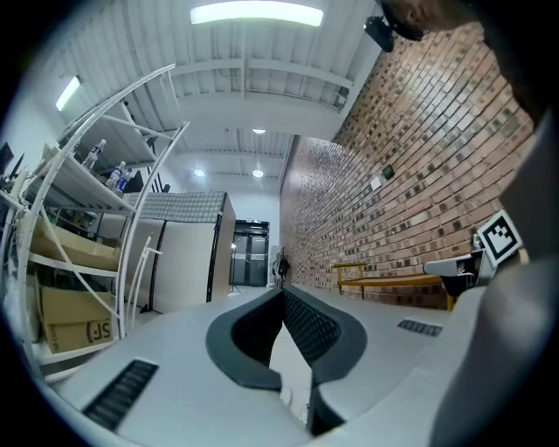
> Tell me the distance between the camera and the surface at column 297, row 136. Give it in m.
3.85 m.
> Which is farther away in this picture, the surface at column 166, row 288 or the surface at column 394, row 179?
The surface at column 166, row 288.
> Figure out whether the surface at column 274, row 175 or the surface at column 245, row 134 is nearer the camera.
The surface at column 245, row 134.
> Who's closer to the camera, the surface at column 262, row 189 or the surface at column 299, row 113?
The surface at column 299, row 113.
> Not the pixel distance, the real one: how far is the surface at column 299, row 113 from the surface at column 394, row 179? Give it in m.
1.36 m.
